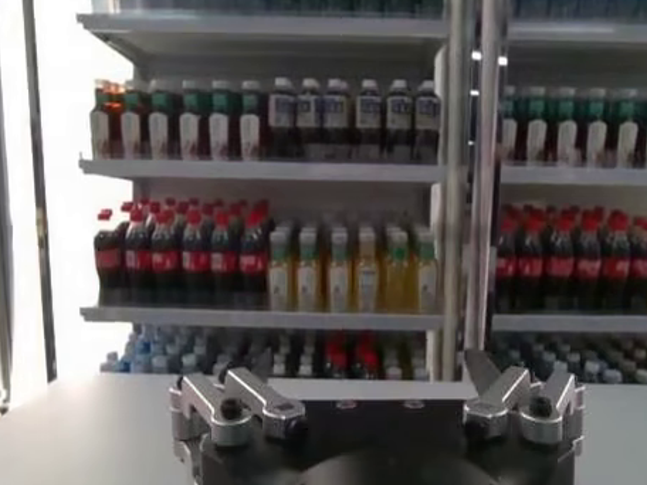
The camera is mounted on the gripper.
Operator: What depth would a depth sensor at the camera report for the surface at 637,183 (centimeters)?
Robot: 109.3
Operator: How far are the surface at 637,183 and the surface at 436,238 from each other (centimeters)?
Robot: 50.7
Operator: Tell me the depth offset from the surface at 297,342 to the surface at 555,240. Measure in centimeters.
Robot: -22.8
